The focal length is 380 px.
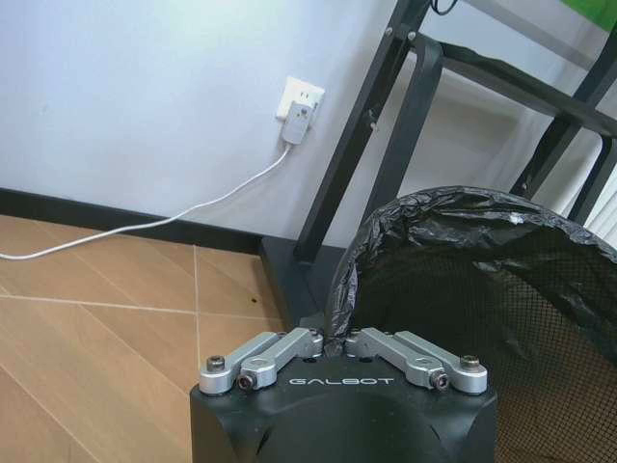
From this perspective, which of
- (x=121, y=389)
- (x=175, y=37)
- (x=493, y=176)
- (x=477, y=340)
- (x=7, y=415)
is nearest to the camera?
(x=477, y=340)

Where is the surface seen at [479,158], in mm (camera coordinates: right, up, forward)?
(452, 210, 1006)

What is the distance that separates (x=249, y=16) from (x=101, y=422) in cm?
69.8

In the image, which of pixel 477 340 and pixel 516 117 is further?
pixel 516 117

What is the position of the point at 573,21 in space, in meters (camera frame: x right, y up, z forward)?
(0.603, 0.495, 0.861)

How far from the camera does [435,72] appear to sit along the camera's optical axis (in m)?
0.573

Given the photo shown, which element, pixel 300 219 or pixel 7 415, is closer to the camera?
pixel 7 415

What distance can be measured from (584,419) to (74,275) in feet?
2.505

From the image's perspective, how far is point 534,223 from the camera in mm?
232

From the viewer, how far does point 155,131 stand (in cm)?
75.6

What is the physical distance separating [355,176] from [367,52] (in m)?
0.278

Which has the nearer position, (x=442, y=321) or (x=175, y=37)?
(x=442, y=321)

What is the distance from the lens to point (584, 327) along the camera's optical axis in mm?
241

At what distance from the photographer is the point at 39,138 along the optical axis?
2.324 feet

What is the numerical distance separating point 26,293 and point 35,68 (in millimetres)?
387

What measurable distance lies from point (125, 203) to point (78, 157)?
12.7 centimetres

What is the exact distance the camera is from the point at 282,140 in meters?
0.834

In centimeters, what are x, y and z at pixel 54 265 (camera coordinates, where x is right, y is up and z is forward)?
(-47.4, -5.3, 69.7)

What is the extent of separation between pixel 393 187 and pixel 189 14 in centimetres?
47.1

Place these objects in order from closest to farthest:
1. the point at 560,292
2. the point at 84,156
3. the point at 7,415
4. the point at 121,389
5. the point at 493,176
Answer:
the point at 560,292, the point at 7,415, the point at 121,389, the point at 84,156, the point at 493,176

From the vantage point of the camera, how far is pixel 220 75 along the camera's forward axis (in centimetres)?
73.2

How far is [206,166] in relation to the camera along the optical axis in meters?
0.823

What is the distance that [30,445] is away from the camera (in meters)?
0.451
